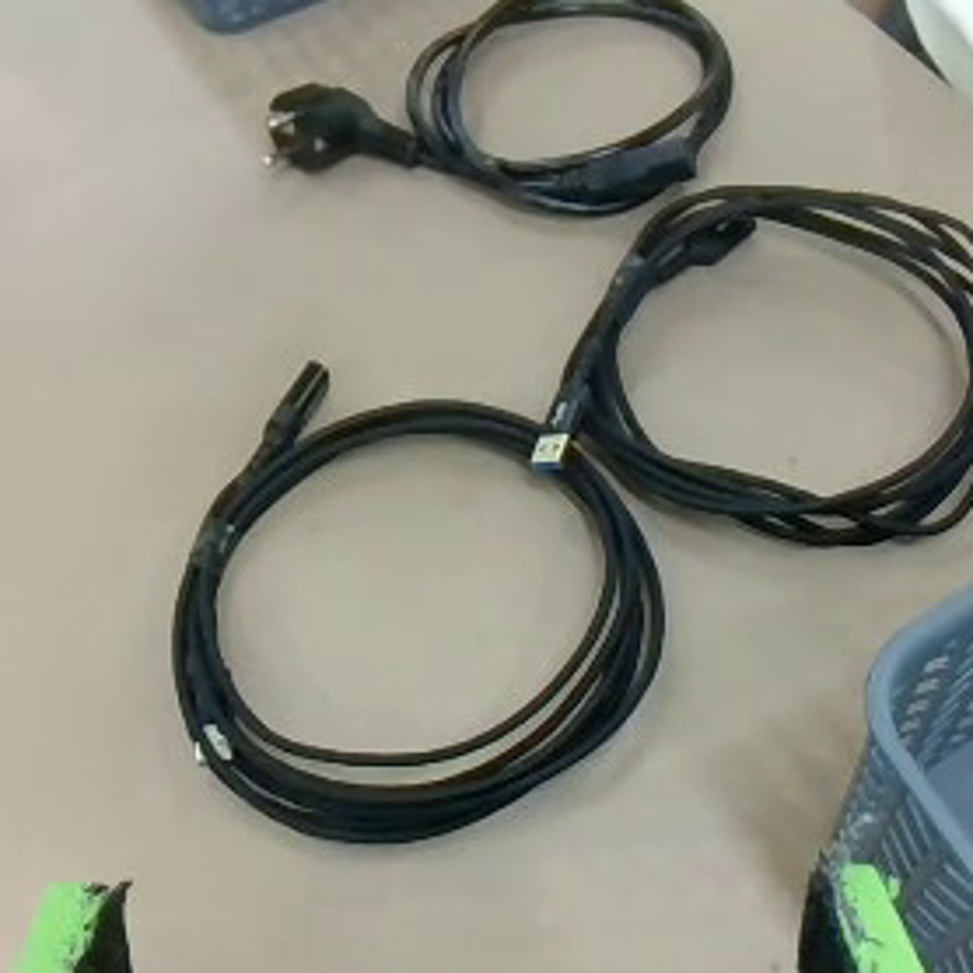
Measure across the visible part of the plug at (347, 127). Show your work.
True size ≈ 5.6 cm
Opposite edges: (271, 127), (397, 127)
Size in pixels = 397 − 271 = 126 px
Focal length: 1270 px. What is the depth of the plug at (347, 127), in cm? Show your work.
Depth = focal length × true size / size in pixels = 1270 × 5.6 / 126 = 56.4 cm
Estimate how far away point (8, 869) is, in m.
0.403
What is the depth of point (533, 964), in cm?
37.8
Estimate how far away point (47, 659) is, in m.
0.442
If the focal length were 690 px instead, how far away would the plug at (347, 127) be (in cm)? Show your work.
Depth = focal length × true size / size in pixels = 690 × 5.6 / 126 = 30.7 cm
